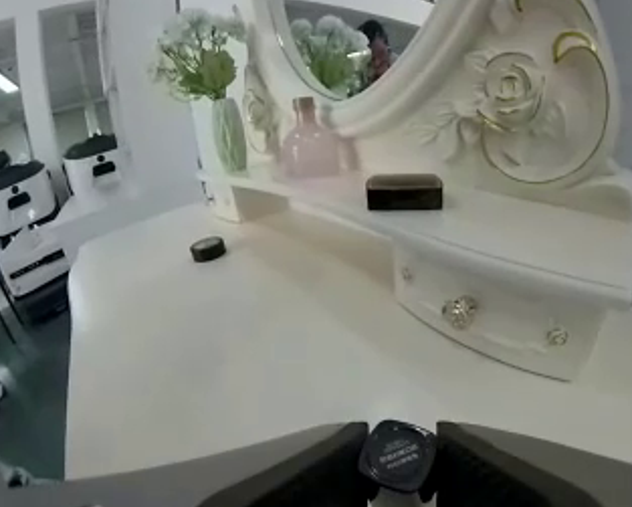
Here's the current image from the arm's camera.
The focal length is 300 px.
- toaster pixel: Toaster not visible.
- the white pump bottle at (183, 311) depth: White pump bottle not visible.
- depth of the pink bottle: 0.41 metres.
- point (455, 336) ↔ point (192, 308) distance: 0.28 metres.
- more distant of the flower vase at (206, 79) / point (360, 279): The flower vase at (206, 79).
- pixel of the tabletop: (243, 350)
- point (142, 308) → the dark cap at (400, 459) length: 0.36 metres.
